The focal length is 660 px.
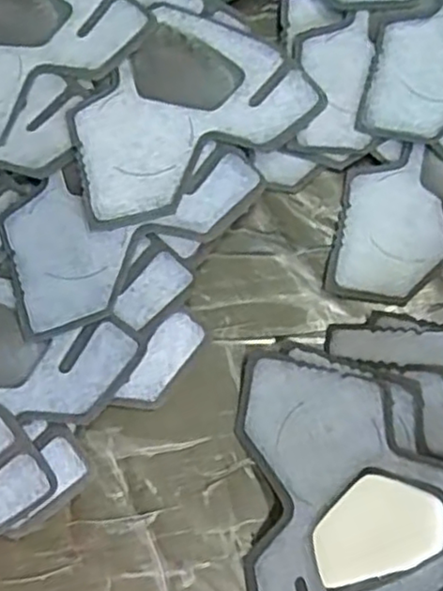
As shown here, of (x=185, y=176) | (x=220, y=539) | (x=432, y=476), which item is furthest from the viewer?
(x=185, y=176)

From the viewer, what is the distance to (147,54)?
1.123 ft

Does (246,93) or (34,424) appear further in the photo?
(246,93)

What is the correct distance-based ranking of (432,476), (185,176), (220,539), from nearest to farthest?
(432,476) → (220,539) → (185,176)

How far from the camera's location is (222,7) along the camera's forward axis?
355mm

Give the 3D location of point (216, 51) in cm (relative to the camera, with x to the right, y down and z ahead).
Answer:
(-0.3, -12.1, 34.0)

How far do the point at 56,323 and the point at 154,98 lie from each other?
0.121 meters

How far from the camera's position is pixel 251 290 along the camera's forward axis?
320 millimetres

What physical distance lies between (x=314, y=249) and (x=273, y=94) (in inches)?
3.16

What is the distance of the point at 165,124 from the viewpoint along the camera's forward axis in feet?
1.064

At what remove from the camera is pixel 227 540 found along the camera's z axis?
284 millimetres

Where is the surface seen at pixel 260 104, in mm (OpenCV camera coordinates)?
(19, -94, 334)

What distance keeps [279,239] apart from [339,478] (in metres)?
0.120

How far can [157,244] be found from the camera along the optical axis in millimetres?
311

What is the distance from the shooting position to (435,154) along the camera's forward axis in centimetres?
33.7

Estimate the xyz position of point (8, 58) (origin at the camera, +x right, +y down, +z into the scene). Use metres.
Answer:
(-0.105, -0.116, 0.333)

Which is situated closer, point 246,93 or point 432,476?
point 432,476

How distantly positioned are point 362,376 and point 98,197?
14.4 centimetres

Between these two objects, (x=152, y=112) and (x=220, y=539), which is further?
(x=152, y=112)

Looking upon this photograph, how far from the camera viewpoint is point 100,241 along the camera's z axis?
30.6 cm

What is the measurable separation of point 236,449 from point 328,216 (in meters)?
0.123

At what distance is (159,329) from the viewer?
30.1cm

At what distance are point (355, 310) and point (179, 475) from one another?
0.373ft
